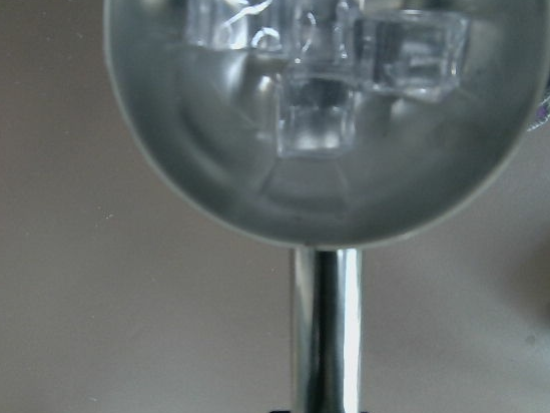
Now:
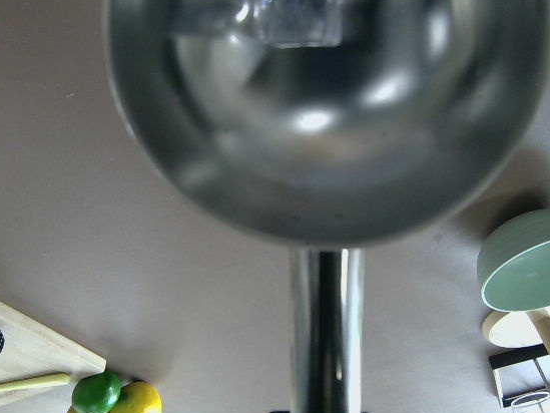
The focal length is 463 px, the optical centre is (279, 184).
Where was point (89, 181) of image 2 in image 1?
[133, 308]
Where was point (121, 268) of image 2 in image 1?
[173, 409]
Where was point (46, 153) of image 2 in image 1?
[89, 281]
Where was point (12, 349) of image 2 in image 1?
out of view
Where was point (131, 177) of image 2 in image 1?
[174, 299]
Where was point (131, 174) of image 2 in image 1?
[174, 296]
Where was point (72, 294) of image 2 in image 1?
out of view
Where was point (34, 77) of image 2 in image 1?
[75, 203]
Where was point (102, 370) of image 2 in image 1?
out of view
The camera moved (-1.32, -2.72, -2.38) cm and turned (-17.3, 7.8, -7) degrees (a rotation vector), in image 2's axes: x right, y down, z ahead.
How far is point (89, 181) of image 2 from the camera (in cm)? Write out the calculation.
In image 1: (133, 308)
Lens distortion: small
Corrected for the turn = (133, 308) rotated by (17.3, -7.8, 7) degrees = (59, 145)
Disparity in y = 145 - 181 = -36 px
Pixels from centre = 145 - 184 = -39 px
Depth = (focal length × move down - pixels from centre × move ahead) / disparity = (463 × (-2.72) - (-39) × (-2.38)) / (-36) = (-1259.36 - 92.82) / (-36) = -1352.18 / (-36) = 37.6 cm
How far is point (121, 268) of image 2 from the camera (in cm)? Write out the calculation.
In image 1: (173, 409)
Lens distortion: small
Corrected for the turn = (173, 409) rotated by (17.3, -7.8, 7) degrees = (99, 243)
Disparity in y = 243 - 268 = -25 px
Pixels from centre = 243 - 184 = 59 px
Depth = (focal length × move down - pixels from centre × move ahead) / disparity = (463 × (-2.72) - 59 × (-2.38)) / (-25) = (-1259.36 - (-140.42)) / (-25) = -1118.94 / (-25) = 44.8 cm
